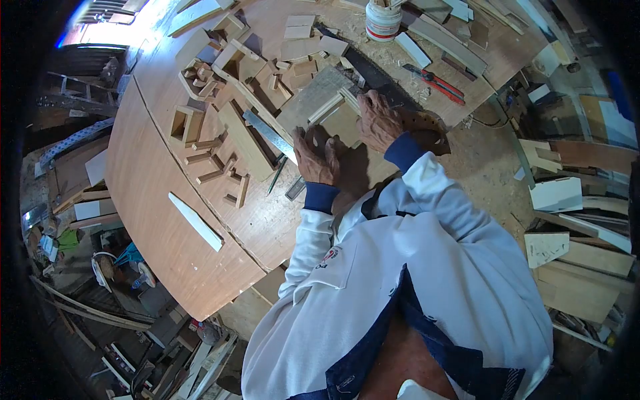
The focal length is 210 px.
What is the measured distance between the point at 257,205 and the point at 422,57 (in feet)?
1.93

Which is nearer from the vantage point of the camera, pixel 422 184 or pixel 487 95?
pixel 422 184

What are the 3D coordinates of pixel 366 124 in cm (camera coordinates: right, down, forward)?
(6.4, -15.0, 34.8)

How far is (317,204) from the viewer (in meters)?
0.41

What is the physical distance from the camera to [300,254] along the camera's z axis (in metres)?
0.39

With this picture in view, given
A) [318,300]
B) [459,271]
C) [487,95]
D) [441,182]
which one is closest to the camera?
[459,271]

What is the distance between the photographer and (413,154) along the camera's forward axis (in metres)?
0.33

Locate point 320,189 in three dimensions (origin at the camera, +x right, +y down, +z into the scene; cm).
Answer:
(-2.2, -3.4, 40.3)

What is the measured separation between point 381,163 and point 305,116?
20.9 centimetres

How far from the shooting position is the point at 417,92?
1.320ft

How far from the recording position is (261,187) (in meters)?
0.54

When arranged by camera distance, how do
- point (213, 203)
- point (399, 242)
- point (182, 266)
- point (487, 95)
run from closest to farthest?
point (399, 242)
point (487, 95)
point (213, 203)
point (182, 266)

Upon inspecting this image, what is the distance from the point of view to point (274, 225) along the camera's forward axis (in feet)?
1.89

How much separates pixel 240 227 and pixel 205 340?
2.61 metres

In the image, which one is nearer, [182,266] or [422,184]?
[422,184]

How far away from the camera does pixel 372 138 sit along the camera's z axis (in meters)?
0.35

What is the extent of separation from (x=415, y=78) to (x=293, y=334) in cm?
54.9

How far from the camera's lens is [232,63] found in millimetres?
410

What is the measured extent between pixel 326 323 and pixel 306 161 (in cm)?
29.1

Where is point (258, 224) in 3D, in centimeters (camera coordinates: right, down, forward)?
(-21.5, 5.3, 58.3)

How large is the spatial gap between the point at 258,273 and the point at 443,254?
24.01 inches

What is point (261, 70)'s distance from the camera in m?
0.44
